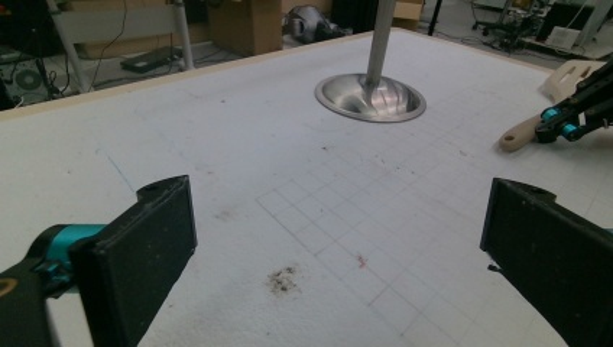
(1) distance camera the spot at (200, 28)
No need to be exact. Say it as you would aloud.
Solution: Ninety-three inches
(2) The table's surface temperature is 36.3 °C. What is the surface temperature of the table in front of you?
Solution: 36.3 °C
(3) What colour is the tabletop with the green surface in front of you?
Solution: White
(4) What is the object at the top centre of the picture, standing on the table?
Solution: It is a shiny round metal base with a pole rising from it.
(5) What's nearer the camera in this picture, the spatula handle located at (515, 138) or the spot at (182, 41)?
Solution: The spatula handle located at (515, 138)
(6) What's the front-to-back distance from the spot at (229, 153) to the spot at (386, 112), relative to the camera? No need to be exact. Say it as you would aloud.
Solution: Three inches
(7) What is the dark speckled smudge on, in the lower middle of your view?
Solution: The tabletop
